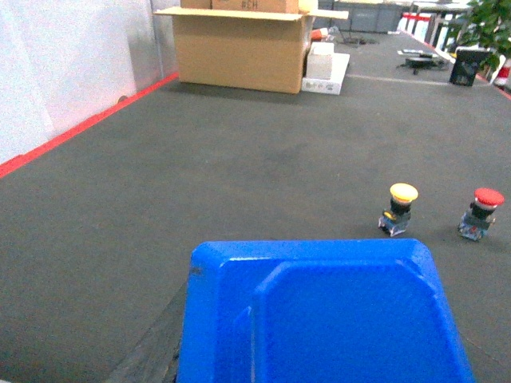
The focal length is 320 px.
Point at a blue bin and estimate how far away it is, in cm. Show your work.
Position in the image: (316, 311)
Opposite edges: (185, 311), (449, 311)
Span in the image = 449 - 185 = 264 px
Real span ≈ 5.2 cm
Depth = focal length * real span / span in the image = 320 * 5.2 / 264 = 6.3 cm
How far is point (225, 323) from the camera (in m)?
0.06
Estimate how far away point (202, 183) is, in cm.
63.7
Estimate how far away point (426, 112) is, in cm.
103.1
